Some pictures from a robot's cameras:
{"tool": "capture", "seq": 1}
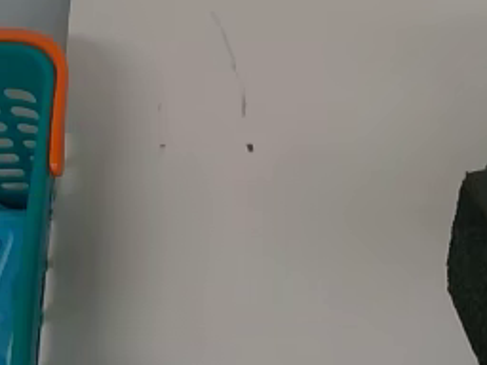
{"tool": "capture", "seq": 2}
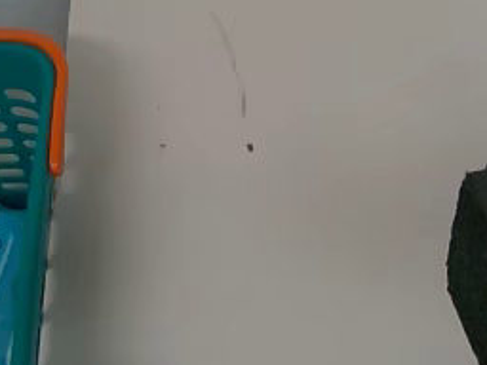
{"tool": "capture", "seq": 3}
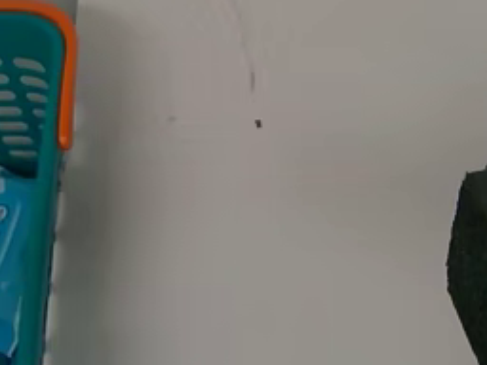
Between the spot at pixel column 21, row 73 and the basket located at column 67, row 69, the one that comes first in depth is the basket located at column 67, row 69.
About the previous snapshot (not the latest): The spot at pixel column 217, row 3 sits 55cm from the camera.
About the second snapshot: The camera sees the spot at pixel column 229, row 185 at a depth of 47cm.
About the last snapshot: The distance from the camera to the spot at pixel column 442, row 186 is 47cm.
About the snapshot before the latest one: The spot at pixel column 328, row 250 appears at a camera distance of 45cm.
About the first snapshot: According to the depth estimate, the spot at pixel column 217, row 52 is 53cm from the camera.
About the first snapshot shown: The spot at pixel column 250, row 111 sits 50cm from the camera.
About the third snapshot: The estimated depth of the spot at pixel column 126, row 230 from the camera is 45cm.
